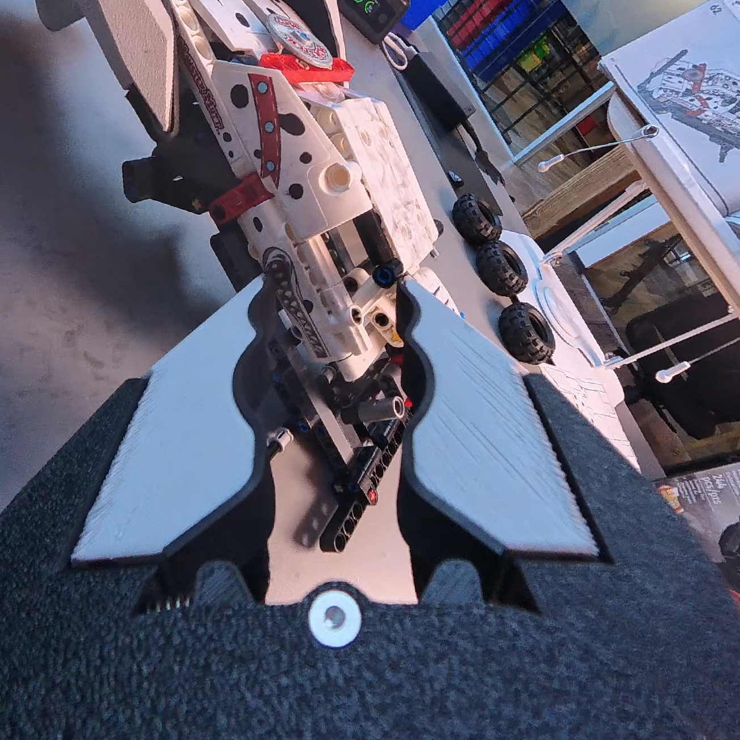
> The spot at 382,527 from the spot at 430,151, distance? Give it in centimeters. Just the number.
41.8
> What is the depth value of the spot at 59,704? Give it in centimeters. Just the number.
4.7
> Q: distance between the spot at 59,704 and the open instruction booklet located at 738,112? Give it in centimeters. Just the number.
54.7
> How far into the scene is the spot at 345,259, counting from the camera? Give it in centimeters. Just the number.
14.7
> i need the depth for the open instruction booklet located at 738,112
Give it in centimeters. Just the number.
39.0
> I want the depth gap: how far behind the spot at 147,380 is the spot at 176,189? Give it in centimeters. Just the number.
5.5
